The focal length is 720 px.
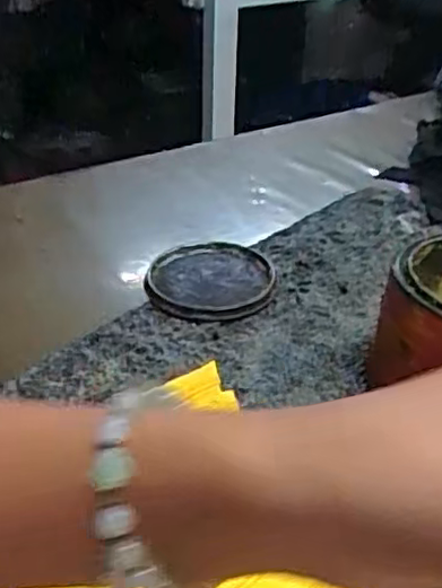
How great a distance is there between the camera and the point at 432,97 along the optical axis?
0.847 meters

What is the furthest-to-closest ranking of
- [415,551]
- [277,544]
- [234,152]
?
[234,152], [277,544], [415,551]

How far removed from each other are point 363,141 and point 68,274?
13.28 inches

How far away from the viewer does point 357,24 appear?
187.0 cm

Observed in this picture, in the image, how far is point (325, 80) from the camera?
2.132 meters

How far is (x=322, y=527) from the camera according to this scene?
15.5 centimetres

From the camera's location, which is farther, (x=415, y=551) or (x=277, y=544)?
(x=277, y=544)

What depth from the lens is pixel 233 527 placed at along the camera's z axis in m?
0.169

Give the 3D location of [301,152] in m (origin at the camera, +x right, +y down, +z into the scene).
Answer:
(0.079, -0.139, 0.743)

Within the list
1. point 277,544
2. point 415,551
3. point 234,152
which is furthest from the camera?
point 234,152

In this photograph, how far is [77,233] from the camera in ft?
2.141

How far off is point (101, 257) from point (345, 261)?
223 millimetres

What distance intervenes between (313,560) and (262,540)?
0.042 feet

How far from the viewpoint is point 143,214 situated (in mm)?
667

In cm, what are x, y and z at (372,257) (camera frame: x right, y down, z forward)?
(11.9, -2.7, 58.4)

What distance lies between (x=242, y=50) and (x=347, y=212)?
1.268m

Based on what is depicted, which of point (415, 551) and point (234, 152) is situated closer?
point (415, 551)

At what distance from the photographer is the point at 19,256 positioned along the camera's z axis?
0.656 m

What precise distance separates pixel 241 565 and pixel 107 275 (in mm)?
503

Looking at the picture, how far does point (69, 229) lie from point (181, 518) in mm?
505

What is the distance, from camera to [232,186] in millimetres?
699

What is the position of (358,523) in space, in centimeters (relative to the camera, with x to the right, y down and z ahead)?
(2.8, 4.7, 14.7)
